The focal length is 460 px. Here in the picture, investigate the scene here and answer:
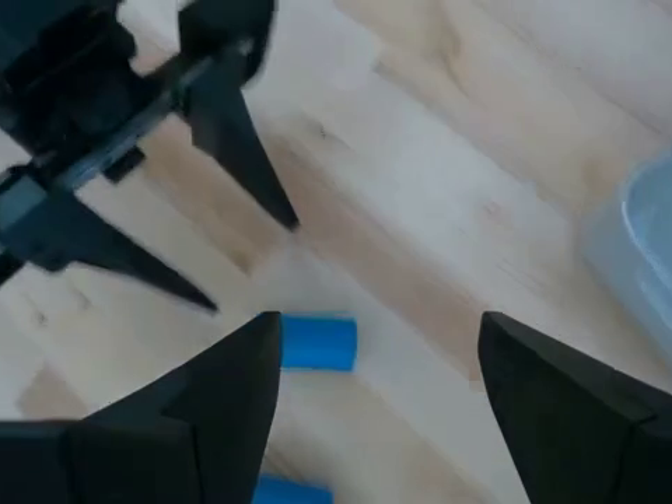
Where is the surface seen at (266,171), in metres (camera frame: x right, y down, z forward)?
(-0.031, -0.036, 0.208)

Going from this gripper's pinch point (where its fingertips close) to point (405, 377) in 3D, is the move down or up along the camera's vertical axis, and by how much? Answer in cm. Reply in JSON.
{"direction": "down", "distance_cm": 5.5}

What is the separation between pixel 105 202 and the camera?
0.318 meters

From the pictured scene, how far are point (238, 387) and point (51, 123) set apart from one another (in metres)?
0.158

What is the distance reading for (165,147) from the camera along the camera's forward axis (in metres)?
0.315

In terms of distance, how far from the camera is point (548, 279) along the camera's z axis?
0.864 feet

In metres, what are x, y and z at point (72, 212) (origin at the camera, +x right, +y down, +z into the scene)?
(-0.099, -0.015, 0.170)

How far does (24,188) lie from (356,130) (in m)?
0.189

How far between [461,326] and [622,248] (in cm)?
9.9

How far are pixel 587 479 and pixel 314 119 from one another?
0.268 metres

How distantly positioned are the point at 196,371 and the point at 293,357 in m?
0.186

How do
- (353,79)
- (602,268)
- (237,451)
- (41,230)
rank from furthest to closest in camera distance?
(353,79) → (602,268) → (41,230) → (237,451)

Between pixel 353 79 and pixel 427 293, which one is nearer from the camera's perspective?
pixel 427 293

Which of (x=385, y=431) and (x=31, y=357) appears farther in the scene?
(x=31, y=357)

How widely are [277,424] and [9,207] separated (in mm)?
188

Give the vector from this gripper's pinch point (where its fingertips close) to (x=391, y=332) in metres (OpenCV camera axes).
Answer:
(0.022, 0.029, 0.166)

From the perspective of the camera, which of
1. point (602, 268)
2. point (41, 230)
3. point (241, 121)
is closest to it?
point (41, 230)

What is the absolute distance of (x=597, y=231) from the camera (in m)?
0.260

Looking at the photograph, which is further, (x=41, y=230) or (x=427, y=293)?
(x=427, y=293)

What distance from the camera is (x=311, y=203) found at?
293 millimetres

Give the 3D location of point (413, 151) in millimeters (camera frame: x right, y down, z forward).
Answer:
(49, -63, 286)

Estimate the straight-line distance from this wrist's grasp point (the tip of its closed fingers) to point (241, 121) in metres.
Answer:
0.133

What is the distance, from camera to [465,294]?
0.886ft

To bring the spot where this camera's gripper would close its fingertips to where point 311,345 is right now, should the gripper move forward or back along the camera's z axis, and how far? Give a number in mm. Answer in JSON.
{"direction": "forward", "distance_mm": 145}

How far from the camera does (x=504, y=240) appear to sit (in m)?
0.270

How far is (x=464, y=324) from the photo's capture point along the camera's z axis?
0.268 meters

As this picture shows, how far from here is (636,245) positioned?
0.814ft
